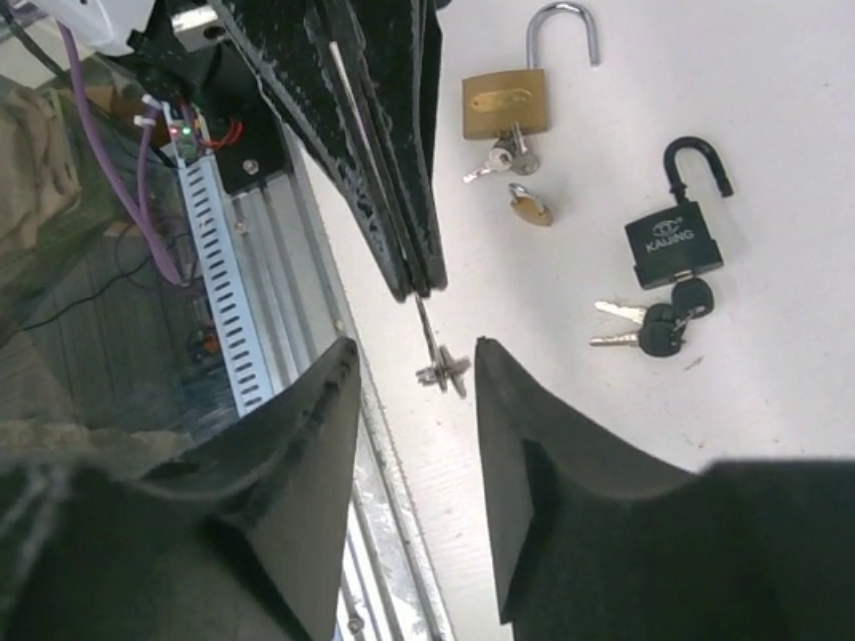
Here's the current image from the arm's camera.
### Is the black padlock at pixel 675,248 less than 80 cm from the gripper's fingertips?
Yes

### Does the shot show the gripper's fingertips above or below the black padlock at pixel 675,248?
Below

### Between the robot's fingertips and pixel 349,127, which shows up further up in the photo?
Pixel 349,127

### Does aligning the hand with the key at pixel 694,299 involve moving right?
Yes

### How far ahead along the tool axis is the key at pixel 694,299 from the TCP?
18 cm

